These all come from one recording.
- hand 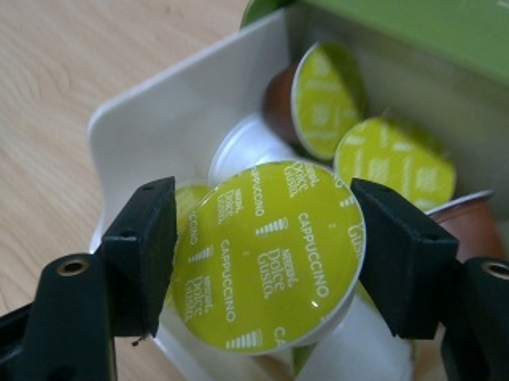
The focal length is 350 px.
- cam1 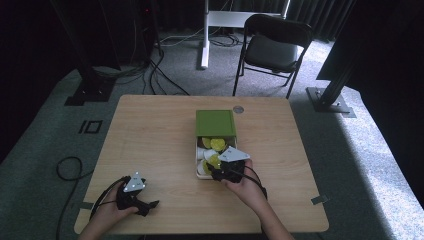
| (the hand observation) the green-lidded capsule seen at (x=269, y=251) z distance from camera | 8.2 cm |
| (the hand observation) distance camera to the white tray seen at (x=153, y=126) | 13.0 cm |
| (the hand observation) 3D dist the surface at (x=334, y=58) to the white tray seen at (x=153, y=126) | 9.1 cm |
